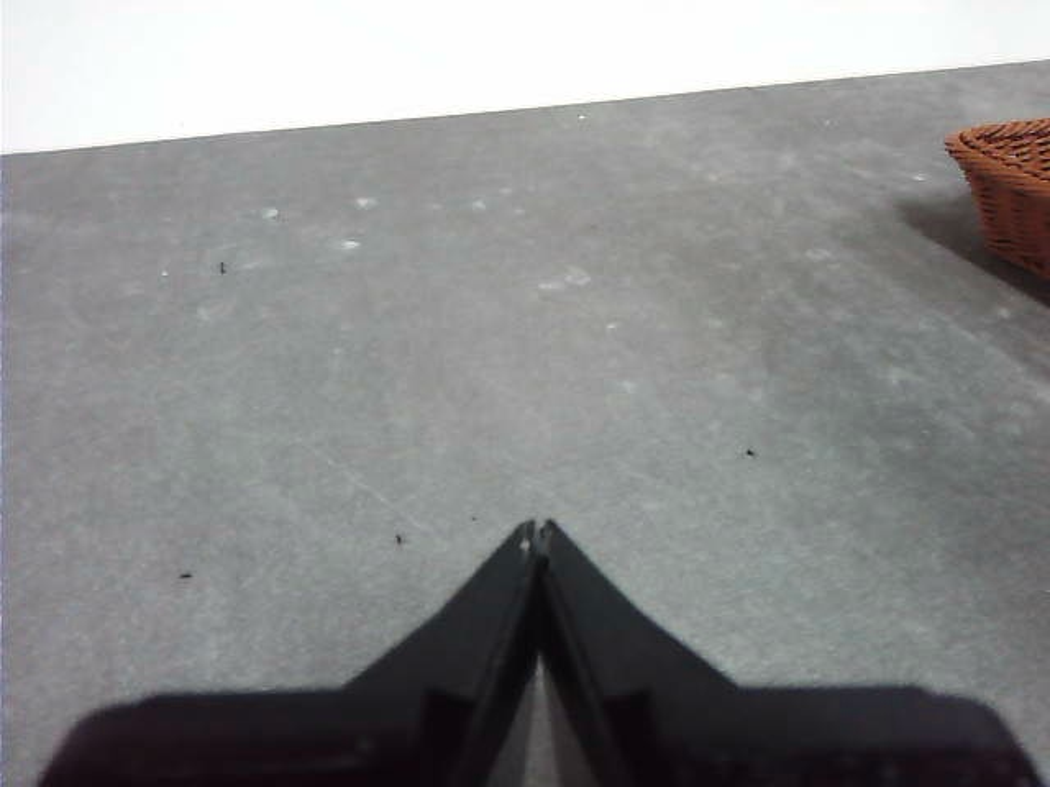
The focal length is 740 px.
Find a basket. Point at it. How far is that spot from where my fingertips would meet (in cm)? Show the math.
Where the fingertips would meet: at (536, 545), depth ~ 13.3 cm
Basket: at (1009, 182), depth ~ 40.6 cm
Forward = object depth - fingertip depth = 40.6 - 13.3 = 27.3 cm
Right of the fingertips ~ 25.6 cm
Down from the fingertips ~ -14.2 cm
Total distance = sqrt(forward**2 + right**2 + down**2) = sqrt(27.3**2 + 25.6**2 + (-14.2)**2) = 40.0 cm
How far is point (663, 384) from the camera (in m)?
0.35
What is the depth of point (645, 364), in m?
0.36
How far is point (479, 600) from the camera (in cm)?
9.9
